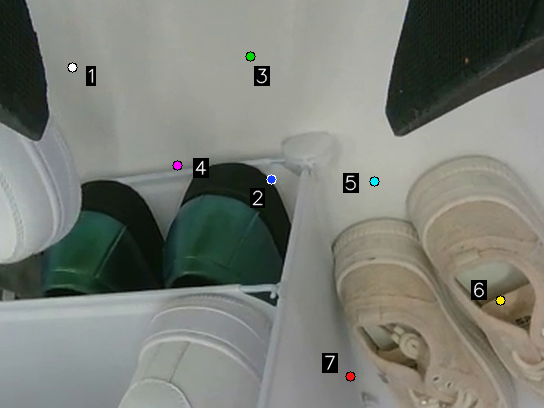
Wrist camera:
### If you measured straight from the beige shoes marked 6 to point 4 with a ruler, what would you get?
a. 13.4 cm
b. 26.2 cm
b

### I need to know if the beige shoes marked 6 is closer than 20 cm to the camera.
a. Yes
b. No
b

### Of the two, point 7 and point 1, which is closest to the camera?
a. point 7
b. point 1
b

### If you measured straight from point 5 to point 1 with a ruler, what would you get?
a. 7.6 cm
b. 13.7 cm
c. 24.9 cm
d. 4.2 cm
c

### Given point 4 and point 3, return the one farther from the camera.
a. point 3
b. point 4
b

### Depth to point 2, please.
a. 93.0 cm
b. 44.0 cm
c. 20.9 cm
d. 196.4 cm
b

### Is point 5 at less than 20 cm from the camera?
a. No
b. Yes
a

